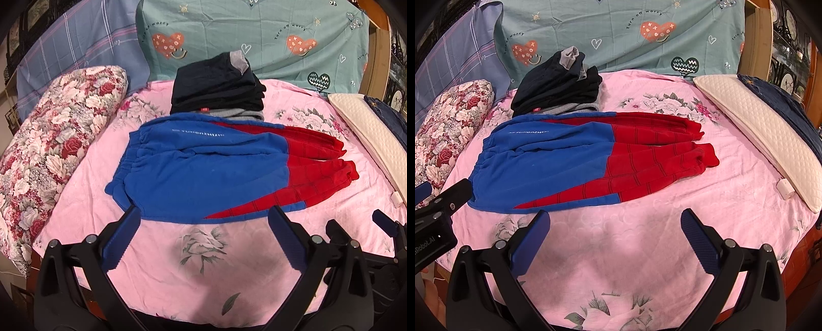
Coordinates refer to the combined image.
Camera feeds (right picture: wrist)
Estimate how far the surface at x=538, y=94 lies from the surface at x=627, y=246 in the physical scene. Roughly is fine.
42 centimetres.
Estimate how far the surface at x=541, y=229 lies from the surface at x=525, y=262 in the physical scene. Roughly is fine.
3 centimetres.
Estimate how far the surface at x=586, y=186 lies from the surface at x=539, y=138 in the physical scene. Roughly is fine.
18 centimetres.
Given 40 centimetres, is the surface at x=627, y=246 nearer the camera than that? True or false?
True.
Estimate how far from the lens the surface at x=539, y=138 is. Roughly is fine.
35 centimetres.
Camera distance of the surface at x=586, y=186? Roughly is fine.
28 centimetres.
